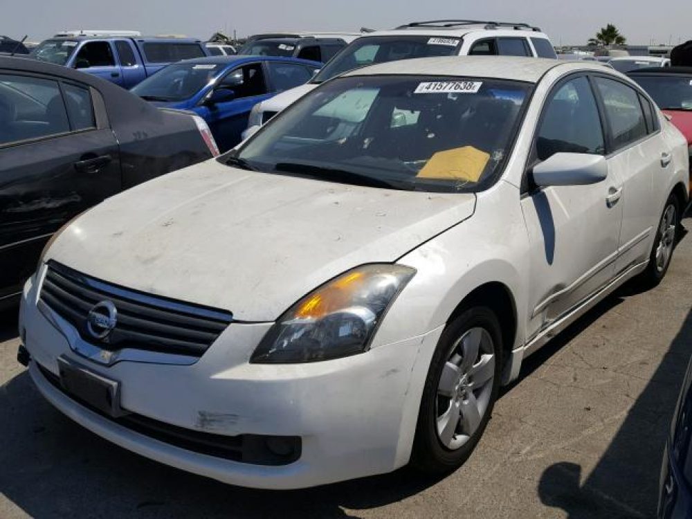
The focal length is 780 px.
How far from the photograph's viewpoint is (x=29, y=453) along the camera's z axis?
321cm

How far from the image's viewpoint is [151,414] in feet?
8.55

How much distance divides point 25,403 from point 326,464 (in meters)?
1.74

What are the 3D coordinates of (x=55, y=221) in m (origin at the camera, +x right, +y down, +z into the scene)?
(-1.62, -0.21, 4.35)

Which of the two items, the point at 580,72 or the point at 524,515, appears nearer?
the point at 524,515

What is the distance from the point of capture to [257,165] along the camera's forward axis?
3916 mm

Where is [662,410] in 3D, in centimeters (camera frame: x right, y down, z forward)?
(147, 70, 364)

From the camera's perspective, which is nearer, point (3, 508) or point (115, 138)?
point (3, 508)

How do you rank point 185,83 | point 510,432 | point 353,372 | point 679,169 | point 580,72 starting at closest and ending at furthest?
point 353,372
point 510,432
point 580,72
point 679,169
point 185,83

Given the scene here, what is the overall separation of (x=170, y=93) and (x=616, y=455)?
7175 mm

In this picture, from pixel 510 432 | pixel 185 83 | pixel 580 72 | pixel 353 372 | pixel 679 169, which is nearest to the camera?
pixel 353 372

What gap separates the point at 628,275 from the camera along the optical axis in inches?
187

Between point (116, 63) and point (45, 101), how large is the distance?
12365 millimetres

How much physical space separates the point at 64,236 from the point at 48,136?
151cm

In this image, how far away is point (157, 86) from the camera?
30.7 feet

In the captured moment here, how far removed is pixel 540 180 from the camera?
11.2 ft

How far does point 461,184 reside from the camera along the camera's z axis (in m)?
3.38

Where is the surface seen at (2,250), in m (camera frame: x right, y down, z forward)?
(-1.81, -0.05, 4.12)

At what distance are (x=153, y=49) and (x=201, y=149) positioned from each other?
12591mm

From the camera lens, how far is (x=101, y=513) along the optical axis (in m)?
2.83

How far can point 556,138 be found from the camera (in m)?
3.83

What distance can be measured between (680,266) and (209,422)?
4.51m

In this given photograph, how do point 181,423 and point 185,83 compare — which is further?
point 185,83
